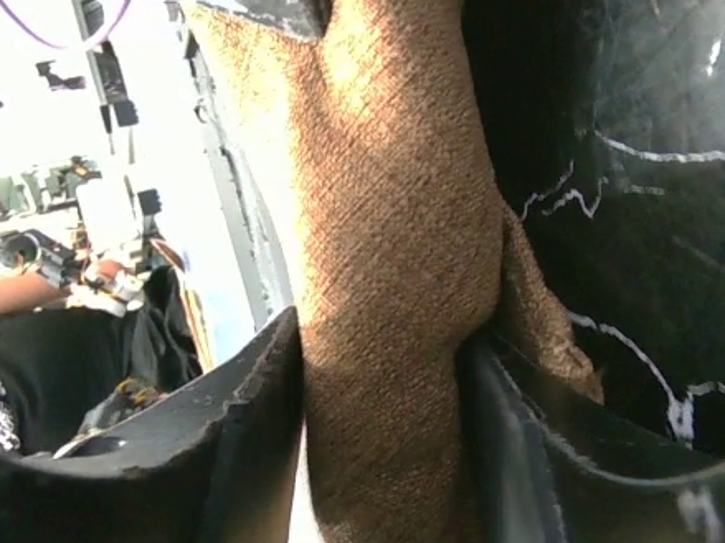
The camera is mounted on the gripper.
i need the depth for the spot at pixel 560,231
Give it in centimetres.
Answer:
11.3 cm
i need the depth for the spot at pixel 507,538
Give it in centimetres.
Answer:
9.3 cm
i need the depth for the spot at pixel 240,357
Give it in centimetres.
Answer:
11.4 cm
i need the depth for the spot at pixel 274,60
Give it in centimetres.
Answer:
10.5 cm
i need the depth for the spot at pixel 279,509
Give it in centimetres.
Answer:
11.1 cm
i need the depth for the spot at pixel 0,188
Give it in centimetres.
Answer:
268.7 cm
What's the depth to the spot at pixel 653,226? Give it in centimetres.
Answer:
9.3 cm
